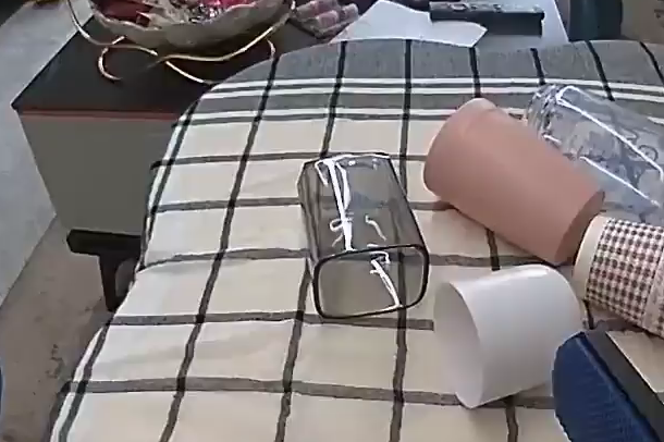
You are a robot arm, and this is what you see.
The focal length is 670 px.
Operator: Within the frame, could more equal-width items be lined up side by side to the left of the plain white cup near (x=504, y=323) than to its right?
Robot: yes
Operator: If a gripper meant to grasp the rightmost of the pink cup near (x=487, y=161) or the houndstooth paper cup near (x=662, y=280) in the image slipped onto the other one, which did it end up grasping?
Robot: the pink cup
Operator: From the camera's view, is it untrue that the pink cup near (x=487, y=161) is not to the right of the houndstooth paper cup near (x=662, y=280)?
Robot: no
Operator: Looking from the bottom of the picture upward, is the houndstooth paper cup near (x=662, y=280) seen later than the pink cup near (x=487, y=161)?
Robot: no
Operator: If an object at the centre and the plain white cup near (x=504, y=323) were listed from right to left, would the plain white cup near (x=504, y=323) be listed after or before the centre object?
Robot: before
